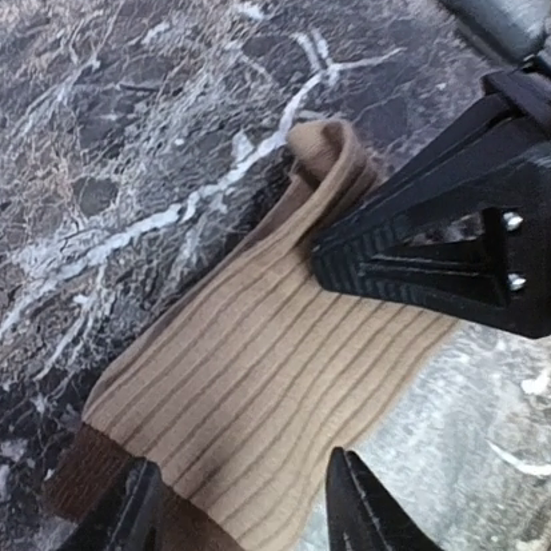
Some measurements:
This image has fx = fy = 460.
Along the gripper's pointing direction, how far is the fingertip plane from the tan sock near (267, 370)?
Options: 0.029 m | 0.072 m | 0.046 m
0.046 m
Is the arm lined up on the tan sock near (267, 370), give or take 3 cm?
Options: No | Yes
Yes
